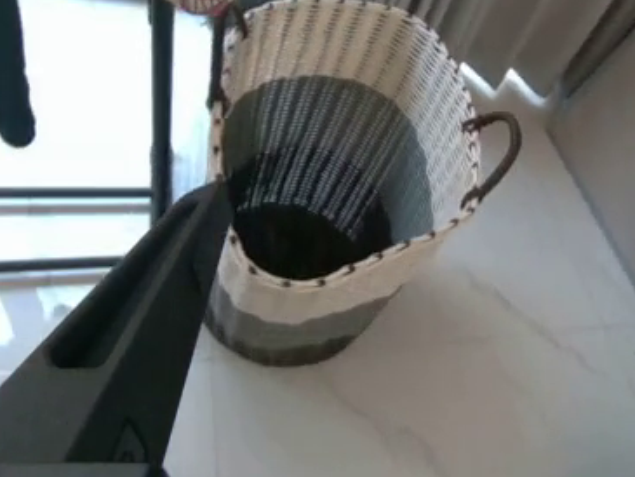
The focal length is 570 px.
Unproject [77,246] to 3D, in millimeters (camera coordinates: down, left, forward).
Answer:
(10, 385, 977)

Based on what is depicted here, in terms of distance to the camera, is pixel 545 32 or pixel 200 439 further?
pixel 545 32

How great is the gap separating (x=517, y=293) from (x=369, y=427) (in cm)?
45.3

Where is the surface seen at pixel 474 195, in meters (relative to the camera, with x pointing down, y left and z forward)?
(-0.052, -0.188, 0.657)

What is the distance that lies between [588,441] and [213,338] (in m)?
0.720

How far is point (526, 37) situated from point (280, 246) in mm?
892

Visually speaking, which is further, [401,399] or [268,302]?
[401,399]

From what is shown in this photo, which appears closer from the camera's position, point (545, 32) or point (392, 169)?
point (392, 169)

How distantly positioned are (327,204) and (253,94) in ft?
1.044

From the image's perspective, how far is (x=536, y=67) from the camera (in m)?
1.506

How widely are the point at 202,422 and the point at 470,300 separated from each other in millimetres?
560

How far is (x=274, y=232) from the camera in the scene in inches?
42.49

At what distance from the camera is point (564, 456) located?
0.995 metres

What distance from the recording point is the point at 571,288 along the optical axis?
1.214 m

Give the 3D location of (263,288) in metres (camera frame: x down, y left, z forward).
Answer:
(0.051, 0.055, 0.610)

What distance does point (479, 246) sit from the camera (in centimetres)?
120.9

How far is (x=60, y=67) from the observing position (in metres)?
1.176

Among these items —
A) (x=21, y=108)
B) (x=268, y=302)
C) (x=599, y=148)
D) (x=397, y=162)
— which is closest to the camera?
(x=21, y=108)

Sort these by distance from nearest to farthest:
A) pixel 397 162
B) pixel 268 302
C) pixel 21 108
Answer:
pixel 21 108 → pixel 268 302 → pixel 397 162

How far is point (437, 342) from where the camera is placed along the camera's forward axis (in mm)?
1056

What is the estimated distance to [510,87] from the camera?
159.3 centimetres

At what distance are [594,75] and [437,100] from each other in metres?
0.819

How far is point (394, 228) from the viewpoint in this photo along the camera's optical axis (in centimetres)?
98.7
